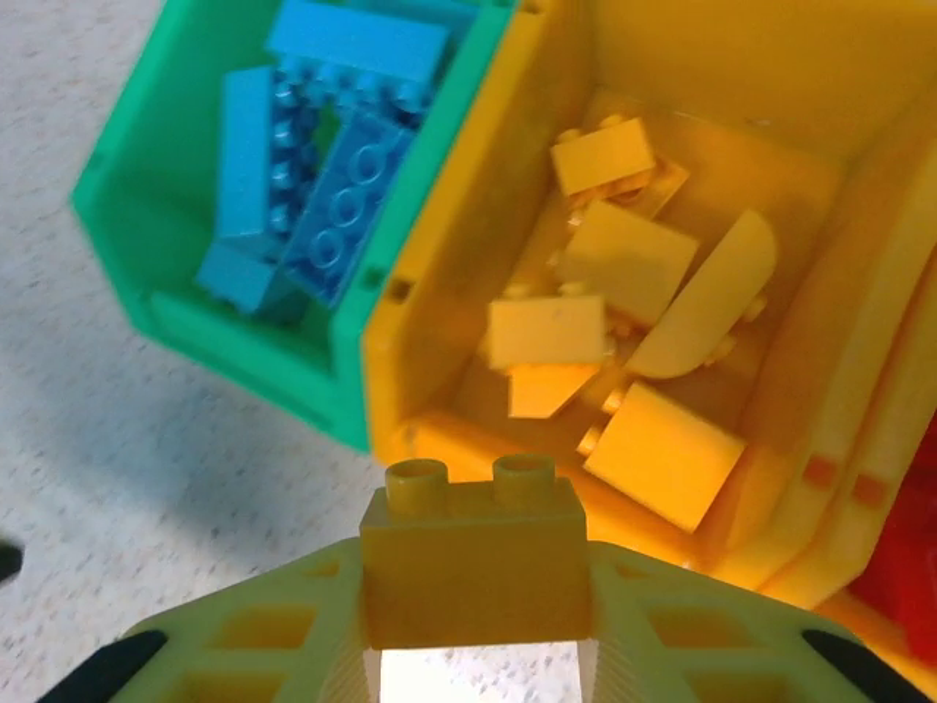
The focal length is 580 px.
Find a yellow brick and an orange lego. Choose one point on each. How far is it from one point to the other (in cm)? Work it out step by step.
Yellow brick: at (659, 453), depth ≈ 17.8 cm
Orange lego: at (609, 161), depth ≈ 19.3 cm
Difference in the image plane ≈ 9.6 cm
Depth difference = 19.3 - 17.8 = 1.5 cm
Distance = sqrt(difference in the image plane^2 + depth difference^2) = sqrt(9.6^2 + 1.5^2) = 9.7 cm
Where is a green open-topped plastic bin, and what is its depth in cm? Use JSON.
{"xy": [144, 191], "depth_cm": 20.5}
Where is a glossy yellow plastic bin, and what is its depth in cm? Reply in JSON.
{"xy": [795, 106], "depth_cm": 18.5}
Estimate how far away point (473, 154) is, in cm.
15.7
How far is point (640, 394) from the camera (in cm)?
18.1
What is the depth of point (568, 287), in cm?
16.7
